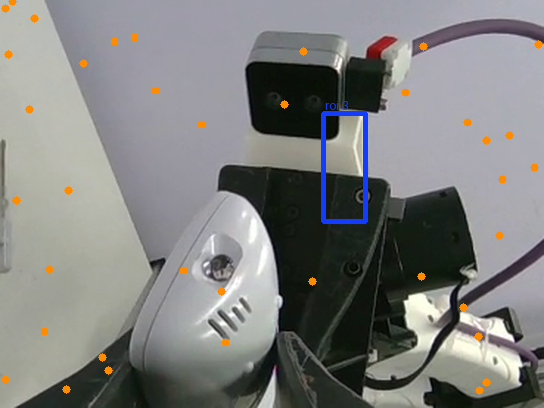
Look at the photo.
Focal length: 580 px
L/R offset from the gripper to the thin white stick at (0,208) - 206 millimeters left
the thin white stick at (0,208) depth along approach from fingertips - 284 millimeters
